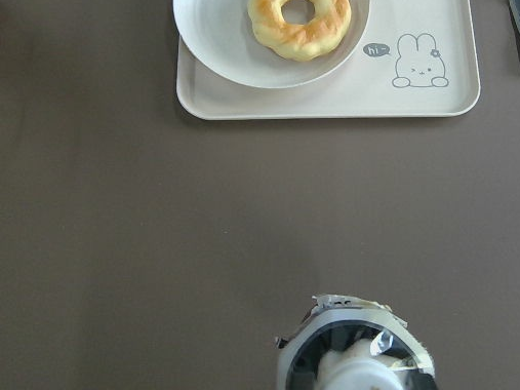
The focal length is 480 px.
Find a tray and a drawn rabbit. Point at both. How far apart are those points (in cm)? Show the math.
Tray: pixel (421, 31), depth ≈ 51.7 cm
Drawn rabbit: pixel (421, 66), depth ≈ 50.6 cm
Difference in the image plane ≈ 4.0 cm
Depth difference = 51.7 - 50.6 = 1.1 cm
Straight-line distance = √(difference in the image plane² + depth difference²) = √(4.0² + 1.1²) = 4.1 cm
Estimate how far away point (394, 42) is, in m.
0.511
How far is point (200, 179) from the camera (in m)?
0.457
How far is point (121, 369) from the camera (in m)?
0.406
